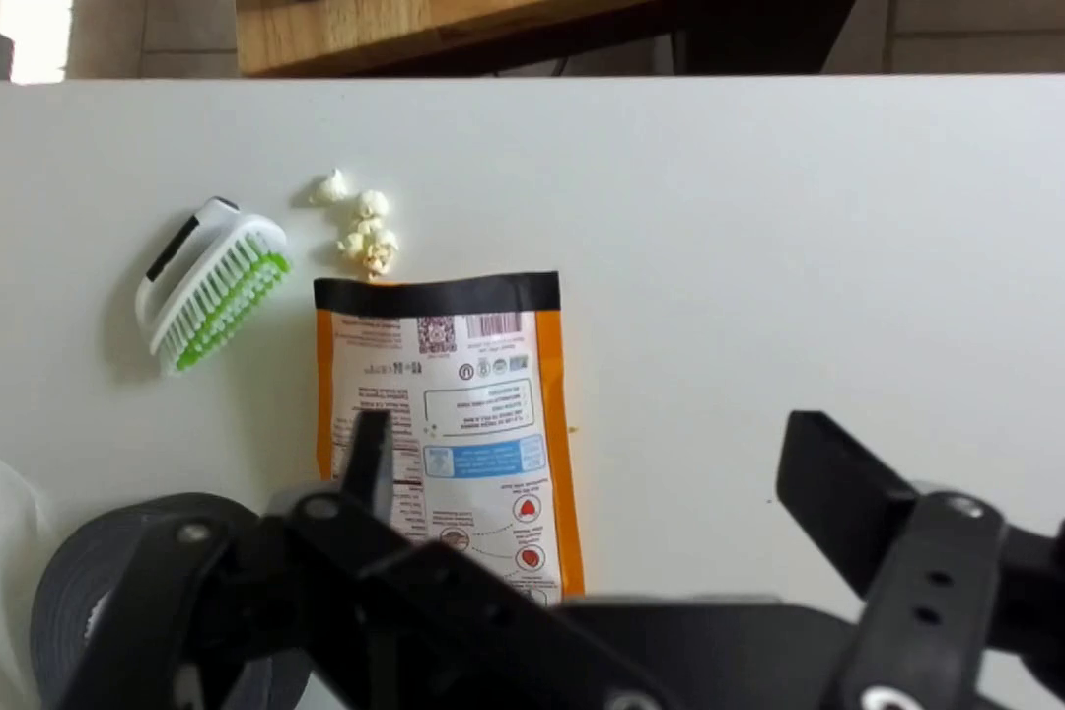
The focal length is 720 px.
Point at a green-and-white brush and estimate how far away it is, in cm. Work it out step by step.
Position in the image: (215, 285)
Edges: (148, 346), (265, 217)
Size in the image = sqrt((265 - 148)^2 + (346 - 217)^2) = 174 px
Actual size ≈ 10.2 cm
Distance = focal length * actual size / size in the image = 720 * 10.2 / 174 = 42.2 cm
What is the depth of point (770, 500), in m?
0.34
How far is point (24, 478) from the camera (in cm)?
47.8
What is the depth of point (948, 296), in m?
0.32
